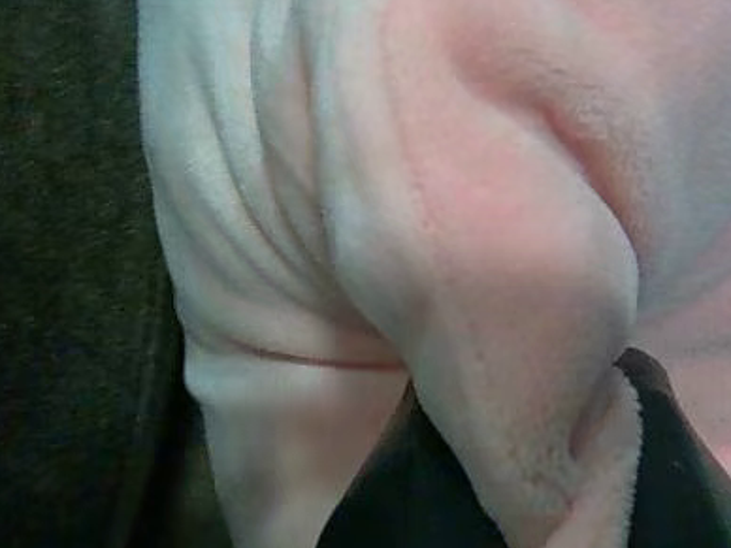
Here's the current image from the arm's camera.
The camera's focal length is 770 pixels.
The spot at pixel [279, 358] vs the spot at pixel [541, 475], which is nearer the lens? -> the spot at pixel [541, 475]
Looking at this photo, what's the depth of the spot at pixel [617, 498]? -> 0.058 metres
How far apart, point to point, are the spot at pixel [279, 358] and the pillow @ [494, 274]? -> 0.065 metres
